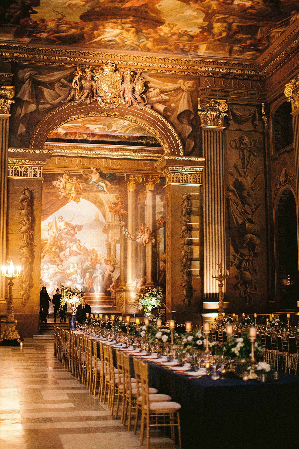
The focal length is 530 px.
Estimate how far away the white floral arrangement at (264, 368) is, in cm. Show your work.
Endpoints: (255, 366), (273, 367)
Physical span: about 20.2 cm
Span in the image = sqrt((273 - 255)^2 + (367 - 366)^2) = 18 px
Depth = focal length * physical span / span in the image = 530 * 20.2 / 18 = 594.8 cm
